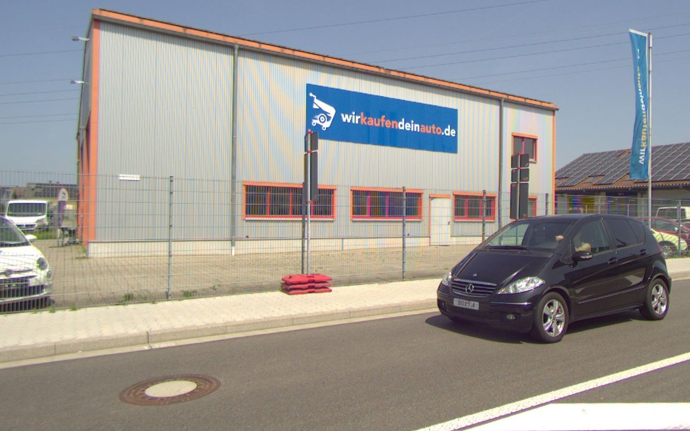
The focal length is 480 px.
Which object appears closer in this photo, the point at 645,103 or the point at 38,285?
the point at 38,285

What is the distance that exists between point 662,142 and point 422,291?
51.5 metres

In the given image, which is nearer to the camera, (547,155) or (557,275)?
(557,275)

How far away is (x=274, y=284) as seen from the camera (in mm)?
10086

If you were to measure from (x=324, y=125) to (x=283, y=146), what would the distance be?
1997mm

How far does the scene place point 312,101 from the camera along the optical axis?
1890cm

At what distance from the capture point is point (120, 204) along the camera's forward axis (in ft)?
51.0

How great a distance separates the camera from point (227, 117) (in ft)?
56.6

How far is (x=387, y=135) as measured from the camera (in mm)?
20786

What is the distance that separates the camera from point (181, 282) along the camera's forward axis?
33.3 feet

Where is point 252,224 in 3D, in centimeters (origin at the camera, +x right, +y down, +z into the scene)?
(-340, 32, 1781)

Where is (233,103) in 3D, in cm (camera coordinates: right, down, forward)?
(-399, -389, 1726)

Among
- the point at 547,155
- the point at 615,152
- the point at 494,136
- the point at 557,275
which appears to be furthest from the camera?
the point at 615,152

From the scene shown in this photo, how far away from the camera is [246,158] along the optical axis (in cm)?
1762

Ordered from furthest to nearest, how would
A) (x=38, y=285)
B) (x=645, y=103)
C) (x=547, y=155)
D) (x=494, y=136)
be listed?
(x=547, y=155), (x=494, y=136), (x=645, y=103), (x=38, y=285)

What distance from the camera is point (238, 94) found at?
57.3 ft

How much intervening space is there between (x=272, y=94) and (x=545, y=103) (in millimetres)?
15960

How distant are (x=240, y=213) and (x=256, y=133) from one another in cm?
290

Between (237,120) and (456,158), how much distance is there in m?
10.7

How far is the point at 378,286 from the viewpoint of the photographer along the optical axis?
30.7 ft

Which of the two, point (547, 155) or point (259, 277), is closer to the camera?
point (259, 277)

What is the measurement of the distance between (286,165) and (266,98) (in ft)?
8.24

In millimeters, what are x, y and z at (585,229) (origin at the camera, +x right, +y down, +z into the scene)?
(4164, 234, 8154)
